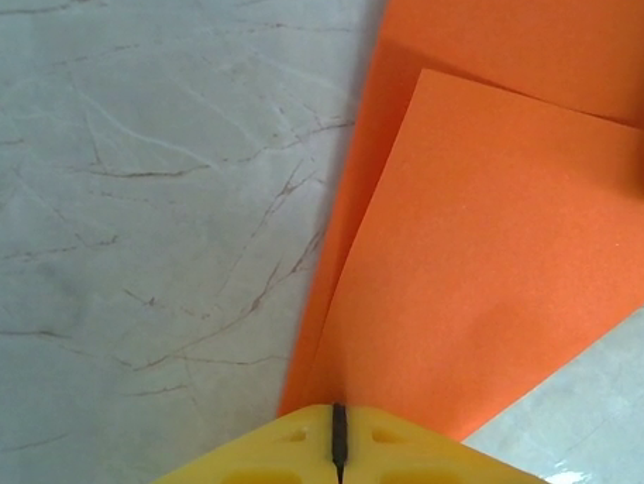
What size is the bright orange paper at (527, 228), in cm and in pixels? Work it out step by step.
True span ≈ 6.0 cm
Opposite edges: (468, 432), (563, 108)
Apparent span = √((563 − 468)² + (432 − 108)²) = 338 px
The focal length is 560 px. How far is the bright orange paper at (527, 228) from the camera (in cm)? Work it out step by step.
Depth = focal length × true span / apparent span = 560 × 6.0 / 338 = 9.9 cm
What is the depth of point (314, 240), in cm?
8.5
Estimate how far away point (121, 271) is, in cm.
7.8
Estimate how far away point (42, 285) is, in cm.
7.6
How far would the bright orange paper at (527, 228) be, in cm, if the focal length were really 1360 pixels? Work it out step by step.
Depth = focal length × true span / apparent span = 1360 × 6.0 / 338 = 24.1 cm
